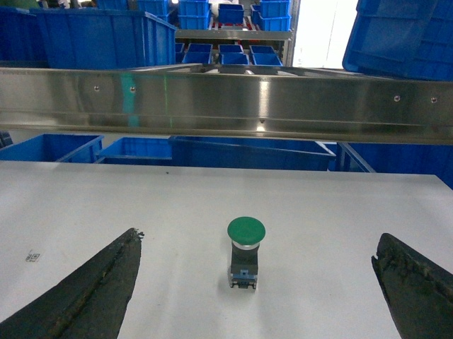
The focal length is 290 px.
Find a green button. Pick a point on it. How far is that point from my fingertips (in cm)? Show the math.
Where the fingertips would meet: at (256, 239), depth ≈ 10.1 cm
Green button: at (245, 230), depth ≈ 29.2 cm
Ahead = object depth - fingertip depth = 29.2 - 10.1 = 19.1 cm
Right of the fingertips ≈ 0.6 cm
Down from the fingertips ≈ 3.4 cm
Straight-line distance = √(ahead² + right² + down²) = √(19.1² + 0.6² + 3.4²) = 19.4 cm
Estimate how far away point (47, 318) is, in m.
0.061
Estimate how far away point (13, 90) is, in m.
0.443
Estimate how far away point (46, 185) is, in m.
0.478
